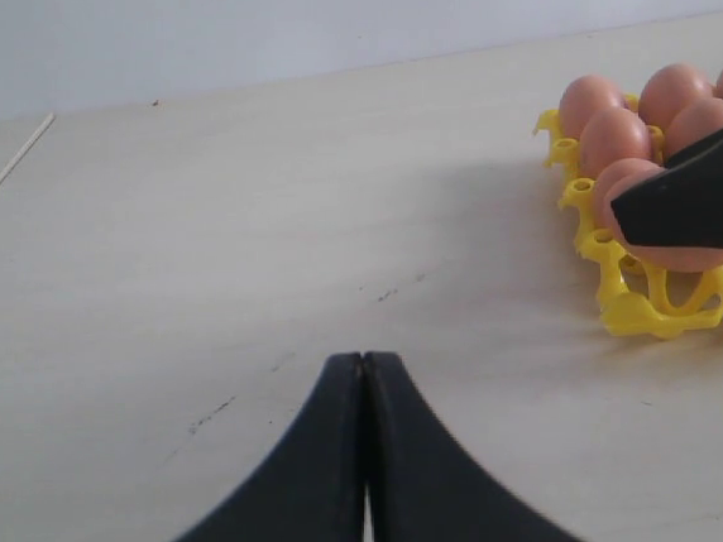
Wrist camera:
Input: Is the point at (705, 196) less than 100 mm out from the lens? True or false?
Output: false
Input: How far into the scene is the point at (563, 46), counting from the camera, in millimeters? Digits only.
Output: 624
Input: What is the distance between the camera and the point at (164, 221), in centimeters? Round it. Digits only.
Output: 48
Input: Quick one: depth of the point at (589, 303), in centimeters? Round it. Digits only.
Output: 34
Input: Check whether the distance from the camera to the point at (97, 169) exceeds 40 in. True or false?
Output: false
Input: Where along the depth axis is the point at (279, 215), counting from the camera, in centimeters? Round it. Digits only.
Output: 46
